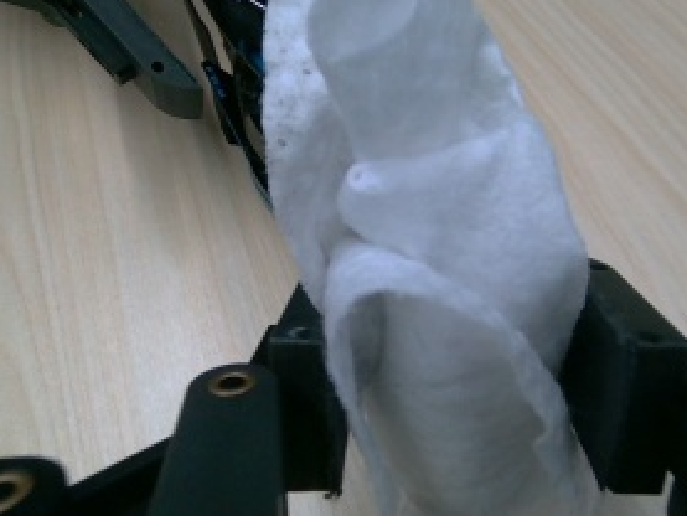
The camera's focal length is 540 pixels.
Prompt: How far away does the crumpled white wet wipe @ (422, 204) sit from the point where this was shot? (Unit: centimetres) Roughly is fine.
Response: 7 centimetres from the camera.

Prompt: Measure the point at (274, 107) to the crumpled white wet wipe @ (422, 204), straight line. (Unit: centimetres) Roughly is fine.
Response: Close to 2 centimetres.

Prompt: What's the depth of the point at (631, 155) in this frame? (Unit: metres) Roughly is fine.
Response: It's roughly 0.18 metres from the lens.

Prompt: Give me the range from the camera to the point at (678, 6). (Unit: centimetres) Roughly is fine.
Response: The camera is 23 centimetres from the point at (678, 6).

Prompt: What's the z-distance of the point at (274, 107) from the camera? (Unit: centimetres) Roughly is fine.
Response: Approximately 7 centimetres.

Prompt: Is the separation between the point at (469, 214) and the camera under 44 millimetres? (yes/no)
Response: No.

